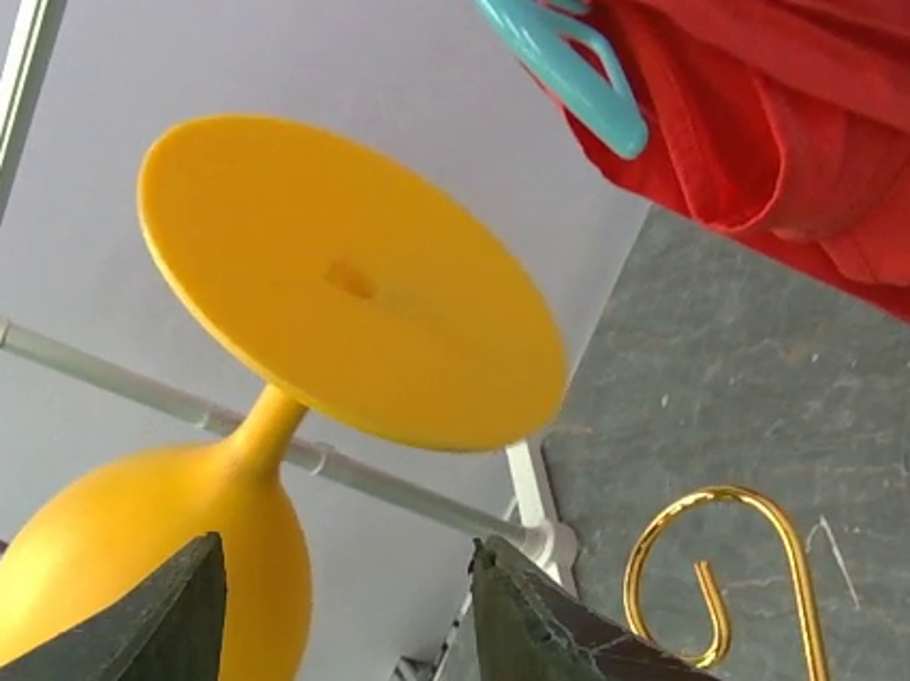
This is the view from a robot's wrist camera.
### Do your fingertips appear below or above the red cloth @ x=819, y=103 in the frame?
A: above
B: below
B

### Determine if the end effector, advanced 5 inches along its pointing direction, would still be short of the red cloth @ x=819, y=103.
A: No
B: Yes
B

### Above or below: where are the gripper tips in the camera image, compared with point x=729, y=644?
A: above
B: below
A

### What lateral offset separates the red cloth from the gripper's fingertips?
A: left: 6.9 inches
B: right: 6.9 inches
B

